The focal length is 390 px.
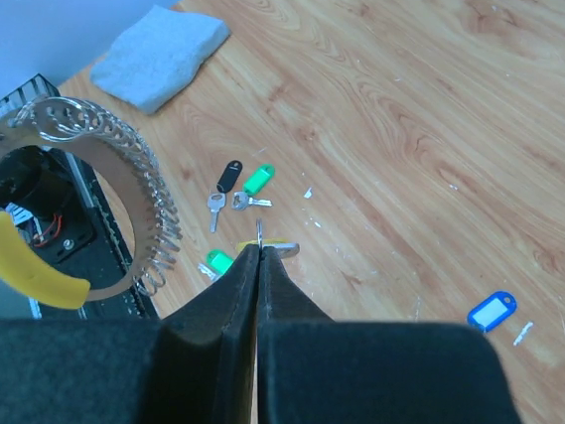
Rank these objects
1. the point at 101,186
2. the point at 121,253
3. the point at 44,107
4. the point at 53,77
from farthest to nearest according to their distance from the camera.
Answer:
1. the point at 53,77
2. the point at 101,186
3. the point at 121,253
4. the point at 44,107

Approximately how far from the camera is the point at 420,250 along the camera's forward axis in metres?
0.401

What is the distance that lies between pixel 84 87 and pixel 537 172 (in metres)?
0.688

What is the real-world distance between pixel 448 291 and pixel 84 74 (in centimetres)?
67.8

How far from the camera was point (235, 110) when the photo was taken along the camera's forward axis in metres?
0.546

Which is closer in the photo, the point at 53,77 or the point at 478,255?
the point at 478,255

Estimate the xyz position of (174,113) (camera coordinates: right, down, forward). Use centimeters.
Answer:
(-16.3, -14.8, 57.6)

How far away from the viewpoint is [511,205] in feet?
1.297

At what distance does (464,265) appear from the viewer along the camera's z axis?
0.384m

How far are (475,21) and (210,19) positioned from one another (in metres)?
0.391

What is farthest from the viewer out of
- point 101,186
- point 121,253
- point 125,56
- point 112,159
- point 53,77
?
point 53,77

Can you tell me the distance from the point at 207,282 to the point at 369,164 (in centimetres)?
23.6

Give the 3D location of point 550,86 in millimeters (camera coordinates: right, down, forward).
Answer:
(305, -142, 436)

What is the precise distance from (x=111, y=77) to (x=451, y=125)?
521 mm

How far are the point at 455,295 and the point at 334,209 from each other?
0.504 feet

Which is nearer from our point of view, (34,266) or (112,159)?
(34,266)

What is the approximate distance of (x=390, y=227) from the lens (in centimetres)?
41.9

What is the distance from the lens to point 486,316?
35.8 centimetres

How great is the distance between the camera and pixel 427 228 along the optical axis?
1.338 feet

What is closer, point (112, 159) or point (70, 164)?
point (112, 159)

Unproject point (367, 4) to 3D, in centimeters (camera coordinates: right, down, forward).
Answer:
(12.6, -30.7, 56.4)

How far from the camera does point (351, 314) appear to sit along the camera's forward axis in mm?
393

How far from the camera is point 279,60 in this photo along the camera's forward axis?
564mm
